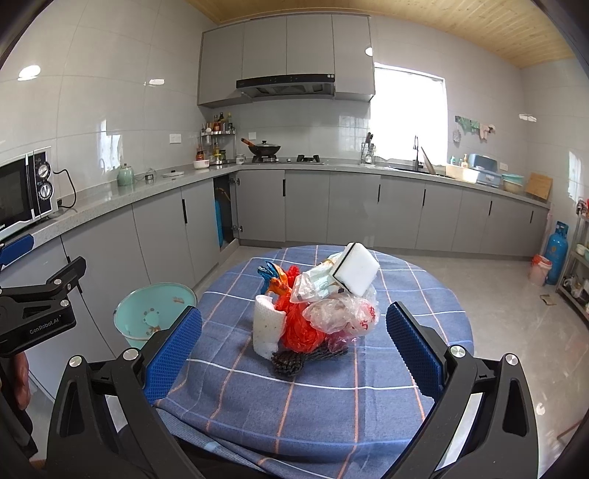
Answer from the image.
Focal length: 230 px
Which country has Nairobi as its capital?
Kenya
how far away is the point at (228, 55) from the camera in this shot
About 170.3cm
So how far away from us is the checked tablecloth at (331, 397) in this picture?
About 25.2cm
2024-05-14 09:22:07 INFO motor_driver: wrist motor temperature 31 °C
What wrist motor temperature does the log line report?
The log line reports a wrist motor temperature of 31 °C.
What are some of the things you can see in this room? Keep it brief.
Cabinets, a microwave, a covered table, plastic bags, a basin, a wok, a gas cylinder
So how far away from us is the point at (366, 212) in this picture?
About 189.9cm
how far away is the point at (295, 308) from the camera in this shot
About 29.0cm
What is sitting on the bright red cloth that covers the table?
The cloth is blue, not red; plastic bags and other items sit on it.
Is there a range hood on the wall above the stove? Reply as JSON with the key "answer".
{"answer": "yes"}
